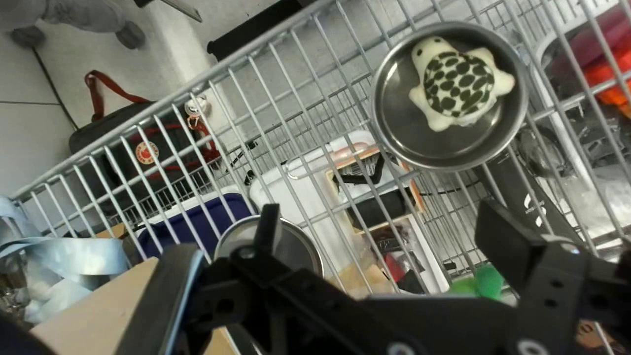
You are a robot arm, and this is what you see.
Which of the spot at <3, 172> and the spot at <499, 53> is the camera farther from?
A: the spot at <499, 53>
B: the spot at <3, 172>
B
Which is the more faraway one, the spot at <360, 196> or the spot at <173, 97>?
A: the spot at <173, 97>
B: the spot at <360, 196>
B
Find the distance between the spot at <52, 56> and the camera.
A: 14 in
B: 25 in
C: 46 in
C
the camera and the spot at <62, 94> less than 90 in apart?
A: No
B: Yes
B
